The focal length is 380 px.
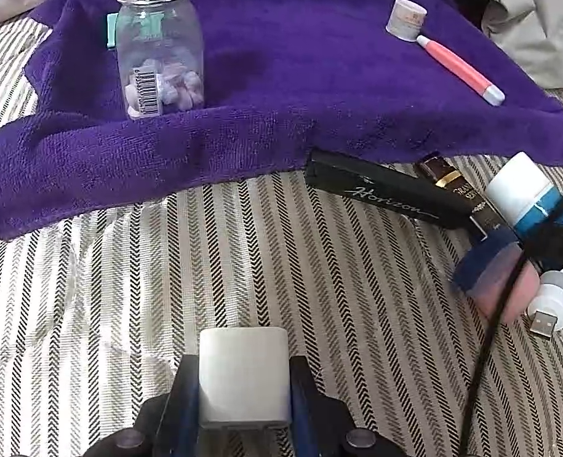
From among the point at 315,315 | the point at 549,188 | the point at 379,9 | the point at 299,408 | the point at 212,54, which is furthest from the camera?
the point at 379,9

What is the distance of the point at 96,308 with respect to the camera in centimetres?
12.7

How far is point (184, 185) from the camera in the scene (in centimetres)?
15.9

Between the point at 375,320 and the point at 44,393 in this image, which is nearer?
the point at 44,393

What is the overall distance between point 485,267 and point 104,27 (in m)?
0.268

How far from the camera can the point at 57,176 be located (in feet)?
0.394

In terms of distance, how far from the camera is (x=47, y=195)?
0.409ft

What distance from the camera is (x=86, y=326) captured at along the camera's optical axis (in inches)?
4.81

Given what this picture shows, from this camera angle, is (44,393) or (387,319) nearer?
(44,393)

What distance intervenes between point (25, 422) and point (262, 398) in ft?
0.285

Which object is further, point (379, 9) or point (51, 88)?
point (379, 9)

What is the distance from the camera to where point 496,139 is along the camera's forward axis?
0.204 metres

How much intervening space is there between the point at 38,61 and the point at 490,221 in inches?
9.90

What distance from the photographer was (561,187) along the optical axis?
221 mm

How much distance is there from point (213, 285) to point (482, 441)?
126 mm

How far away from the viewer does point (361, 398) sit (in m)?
0.123

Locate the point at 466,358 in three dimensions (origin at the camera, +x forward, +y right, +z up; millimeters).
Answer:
(138, 79, -52)

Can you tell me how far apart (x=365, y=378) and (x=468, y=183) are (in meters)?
0.120

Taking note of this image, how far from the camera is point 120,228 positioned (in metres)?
0.147

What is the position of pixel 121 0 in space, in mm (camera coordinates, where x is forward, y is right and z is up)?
(126, -62, 97)

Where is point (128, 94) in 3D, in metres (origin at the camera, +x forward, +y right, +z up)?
(0.163, -0.071, 0.066)

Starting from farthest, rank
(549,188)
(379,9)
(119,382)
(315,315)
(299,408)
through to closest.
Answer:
(379,9) > (549,188) > (315,315) > (119,382) > (299,408)

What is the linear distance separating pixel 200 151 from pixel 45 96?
0.078 metres
